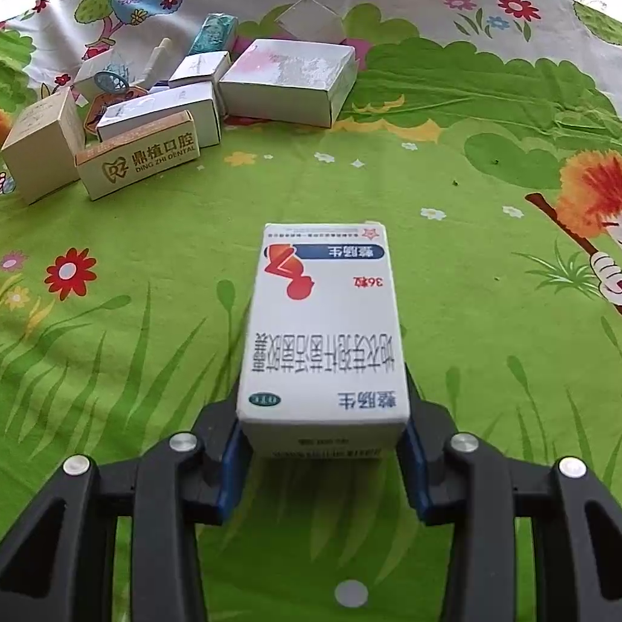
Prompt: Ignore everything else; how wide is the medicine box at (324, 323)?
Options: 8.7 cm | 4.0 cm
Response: 4.0 cm

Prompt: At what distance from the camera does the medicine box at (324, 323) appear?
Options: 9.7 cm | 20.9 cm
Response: 9.7 cm

